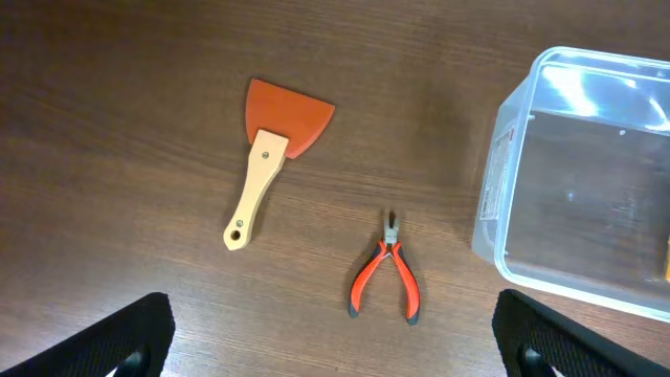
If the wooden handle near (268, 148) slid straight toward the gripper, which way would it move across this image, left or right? right
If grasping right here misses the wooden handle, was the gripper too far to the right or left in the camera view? right
